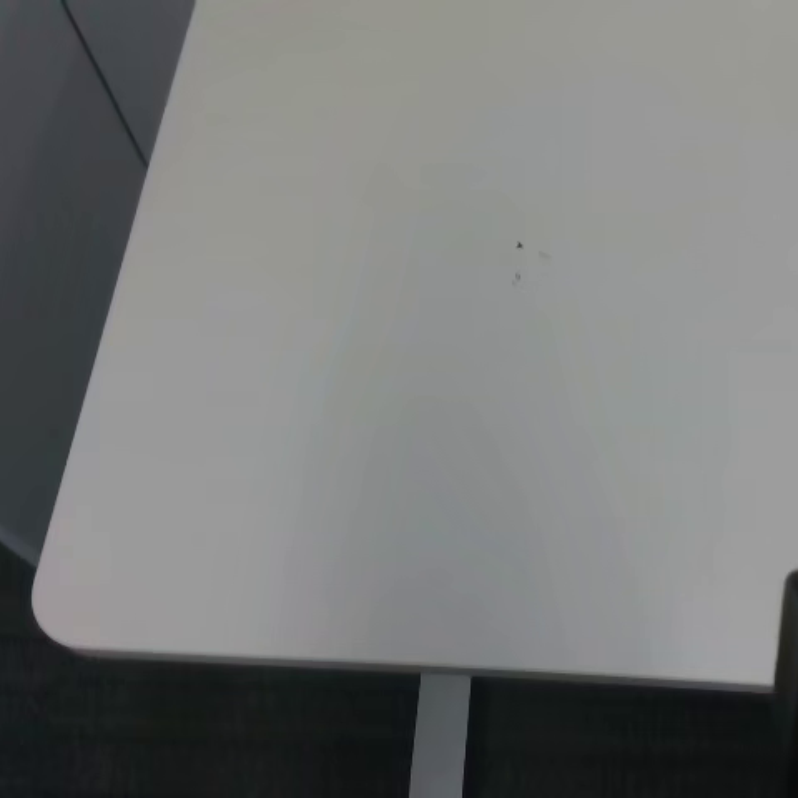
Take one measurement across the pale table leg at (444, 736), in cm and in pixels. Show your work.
Physical size ≈ 5.9 cm
Edge pixels: (414, 734), (465, 739)
Size in pixels = sqrt((465 - 414)^2 + (739 - 734)^2) = 51 px
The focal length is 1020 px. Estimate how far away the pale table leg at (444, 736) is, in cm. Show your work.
Depth = focal length * physical size / size in pixels = 1020 * 5.9 / 51 = 118.0 cm
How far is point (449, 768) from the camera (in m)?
1.14
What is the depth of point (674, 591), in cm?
47.7
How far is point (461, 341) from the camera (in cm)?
53.8
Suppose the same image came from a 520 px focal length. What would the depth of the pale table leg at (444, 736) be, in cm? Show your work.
Depth = focal length * physical size / size in pixels = 520 * 5.9 / 51 = 60.2 cm
